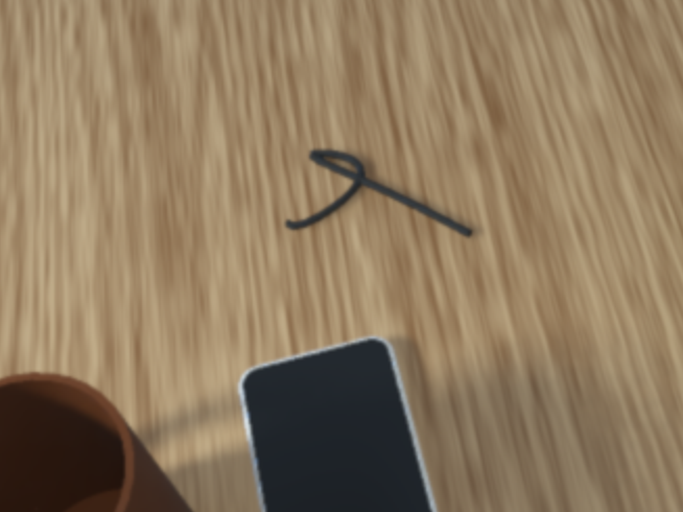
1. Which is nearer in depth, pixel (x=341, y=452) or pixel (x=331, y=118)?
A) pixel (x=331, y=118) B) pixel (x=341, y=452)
B) pixel (x=341, y=452)
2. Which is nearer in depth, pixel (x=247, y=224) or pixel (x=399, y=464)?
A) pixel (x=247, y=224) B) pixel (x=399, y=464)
B) pixel (x=399, y=464)
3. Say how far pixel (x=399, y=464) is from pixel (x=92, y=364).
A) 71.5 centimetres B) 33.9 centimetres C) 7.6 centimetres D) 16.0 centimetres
D) 16.0 centimetres
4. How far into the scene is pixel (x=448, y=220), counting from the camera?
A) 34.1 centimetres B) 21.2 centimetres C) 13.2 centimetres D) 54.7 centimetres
D) 54.7 centimetres
